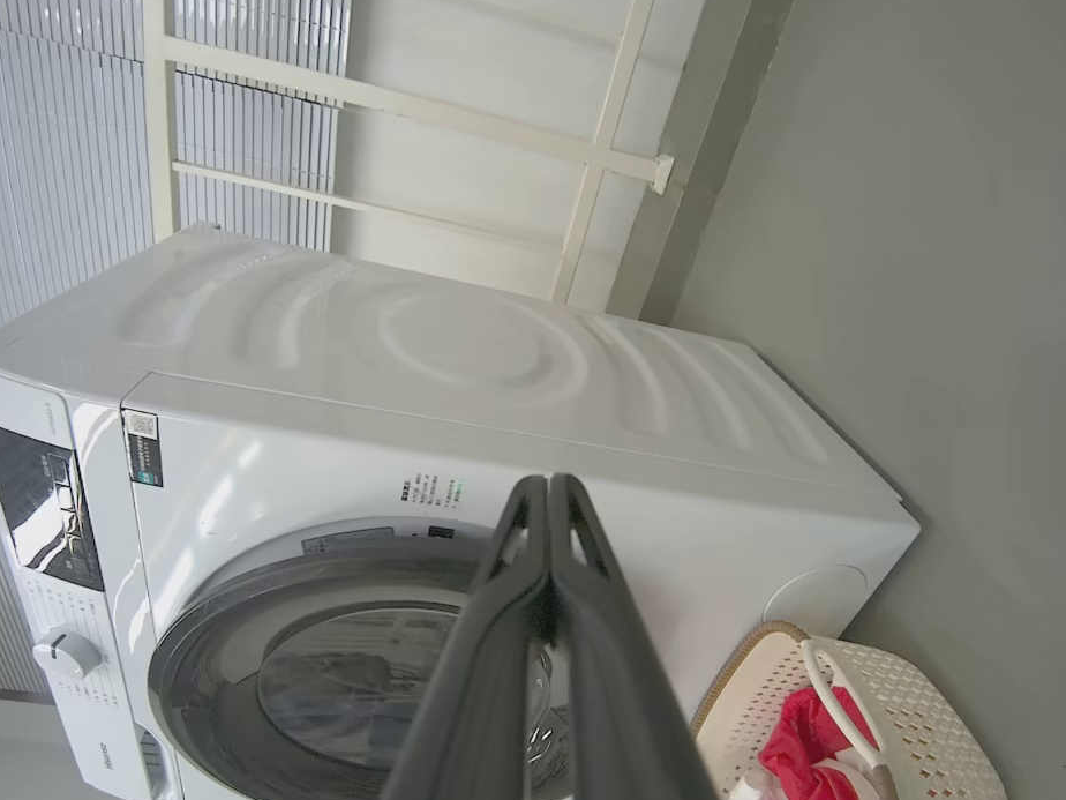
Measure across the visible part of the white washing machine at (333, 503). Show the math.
Physical size ≈ 88.6 cm
Edges: (23, 601), (766, 368)
Size in pixels = √((766 - 23)² + (601 - 368)²) = 779 px
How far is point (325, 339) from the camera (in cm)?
57.0
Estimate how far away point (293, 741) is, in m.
0.604
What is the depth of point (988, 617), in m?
0.479
